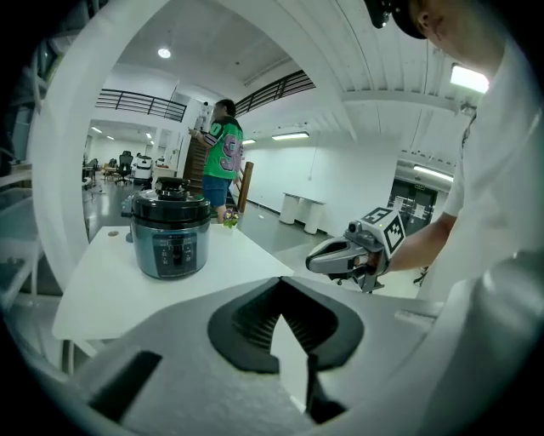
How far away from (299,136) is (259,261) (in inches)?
130.55

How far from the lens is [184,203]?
293mm

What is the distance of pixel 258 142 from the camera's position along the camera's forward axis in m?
4.63

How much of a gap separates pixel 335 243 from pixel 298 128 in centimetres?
382.2

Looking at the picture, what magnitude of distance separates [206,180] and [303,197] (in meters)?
2.66

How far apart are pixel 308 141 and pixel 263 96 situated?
1877mm

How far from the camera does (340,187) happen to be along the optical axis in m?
2.79

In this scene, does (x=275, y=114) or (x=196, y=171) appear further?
(x=196, y=171)

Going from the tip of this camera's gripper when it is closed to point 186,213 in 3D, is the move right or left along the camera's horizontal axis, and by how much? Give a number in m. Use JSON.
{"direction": "left", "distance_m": 0.236}

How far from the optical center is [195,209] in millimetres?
315

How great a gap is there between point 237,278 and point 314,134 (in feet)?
12.80

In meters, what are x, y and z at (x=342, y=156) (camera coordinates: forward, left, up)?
(2.714, -1.618, 1.430)

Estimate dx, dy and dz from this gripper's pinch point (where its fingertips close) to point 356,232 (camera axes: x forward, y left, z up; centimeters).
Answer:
(12.0, -15.4, 2.0)

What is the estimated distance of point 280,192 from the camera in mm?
3925

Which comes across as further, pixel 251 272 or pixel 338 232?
pixel 338 232

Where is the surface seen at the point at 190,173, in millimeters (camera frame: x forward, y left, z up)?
(2159, 1634, 825)

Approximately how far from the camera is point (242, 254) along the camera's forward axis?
589 mm

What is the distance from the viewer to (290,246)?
200.7cm

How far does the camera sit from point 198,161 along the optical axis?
339.5cm

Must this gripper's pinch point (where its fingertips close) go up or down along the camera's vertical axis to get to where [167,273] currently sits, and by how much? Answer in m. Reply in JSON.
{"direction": "down", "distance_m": 0.102}

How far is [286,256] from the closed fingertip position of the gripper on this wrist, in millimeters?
1865

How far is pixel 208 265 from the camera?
0.44m

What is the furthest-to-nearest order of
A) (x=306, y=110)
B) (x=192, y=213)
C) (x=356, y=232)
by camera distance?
(x=306, y=110) → (x=192, y=213) → (x=356, y=232)

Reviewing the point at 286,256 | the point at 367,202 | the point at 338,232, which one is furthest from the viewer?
the point at 338,232

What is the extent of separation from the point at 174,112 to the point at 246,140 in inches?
144.84

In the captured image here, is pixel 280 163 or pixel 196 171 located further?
pixel 280 163

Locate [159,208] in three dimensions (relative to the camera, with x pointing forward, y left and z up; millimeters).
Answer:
(242, 273, 18)
